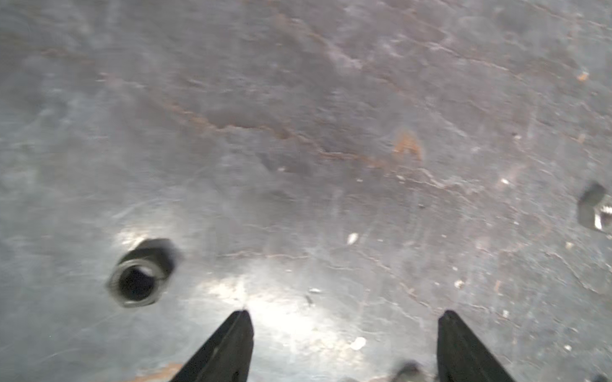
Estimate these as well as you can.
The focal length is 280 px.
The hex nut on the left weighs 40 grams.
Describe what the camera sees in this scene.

The view looks down on a mottled grey surface with brownish, vein-like lines and small pale specks. A dark hex nut sits on the left, and another dark metallic piece is partly cut off at the right edge. Two black gripper fingertips reach in from the bottom.

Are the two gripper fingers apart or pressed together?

The gripper fingers are apart, with a wide gap between them.

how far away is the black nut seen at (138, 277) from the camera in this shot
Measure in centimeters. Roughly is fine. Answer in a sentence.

The estimated depth of the black nut seen at (138, 277) from the camera is 14 cm.

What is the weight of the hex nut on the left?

40 grams

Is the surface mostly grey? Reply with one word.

Yes

